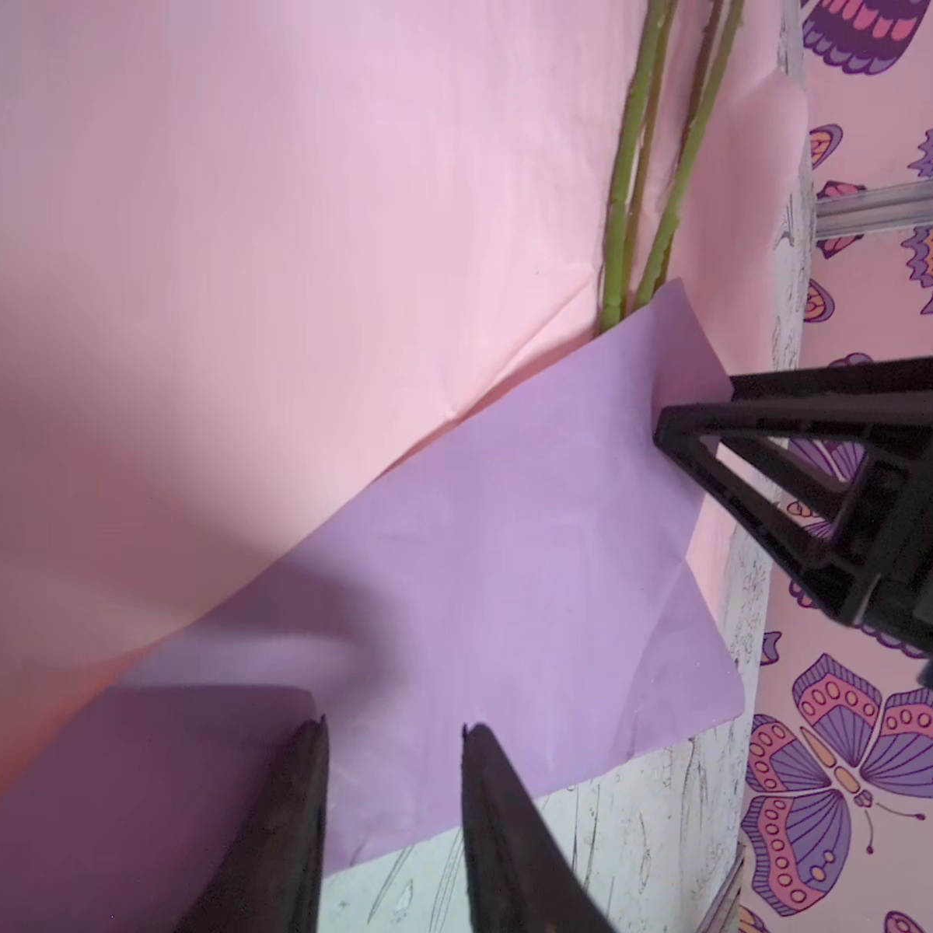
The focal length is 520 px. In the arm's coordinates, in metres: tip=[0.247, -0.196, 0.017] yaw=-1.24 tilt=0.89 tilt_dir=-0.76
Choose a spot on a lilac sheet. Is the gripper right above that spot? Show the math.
Lilac sheet: at (490, 594)
Spot straight below the gripper: (340, 731)
Offset right in the picture ≈ 0.046 m
Offset up in the picture ≈ 0.015 m
Picture right, in the arm's axes = (cos(yaw), sin(yaw)) = (cos(-1.24), sin(-1.24)) = (0.325, -0.946)
Picture up, in the arm's axes = (-sin(yaw), cos(yaw)) = (0.946, 0.325)
Move = offset right × picture right + offset up × picture up = 0.046 × (0.325, -0.946) + 0.015 × (0.946, 0.325) = (0.029, -0.039) m
Target = tip + move = (0.247, -0.196) + (0.029, -0.039) = (0.276, -0.235) m
Length of the move = √(0.029² + (-0.039)²) = 0.049 m
Lined up (within 0.02 m)? 0.049 ≥ 0.02, so no
